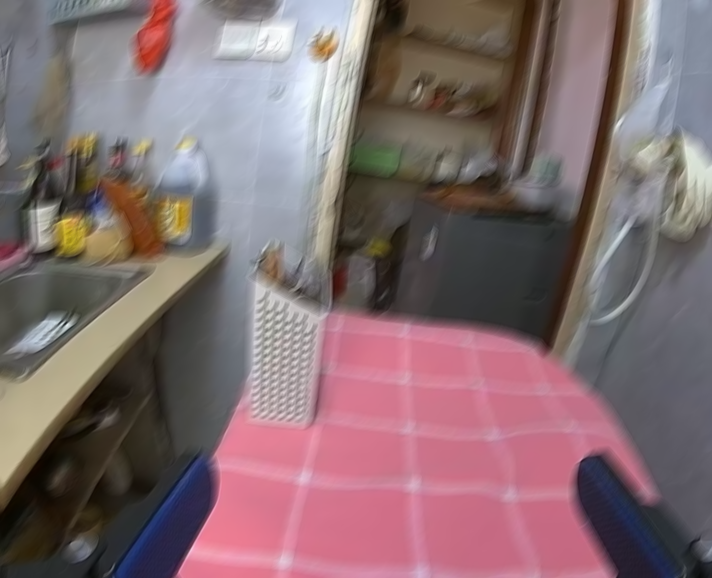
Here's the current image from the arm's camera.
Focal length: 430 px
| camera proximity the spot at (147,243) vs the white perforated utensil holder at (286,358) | The white perforated utensil holder at (286,358) |
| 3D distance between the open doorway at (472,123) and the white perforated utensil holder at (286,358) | 212 cm |
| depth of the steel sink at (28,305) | 76 cm |
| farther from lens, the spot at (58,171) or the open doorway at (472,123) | The open doorway at (472,123) |
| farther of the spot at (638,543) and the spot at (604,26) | The spot at (604,26) |
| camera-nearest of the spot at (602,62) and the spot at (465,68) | The spot at (602,62) |
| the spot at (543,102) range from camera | 188 cm |
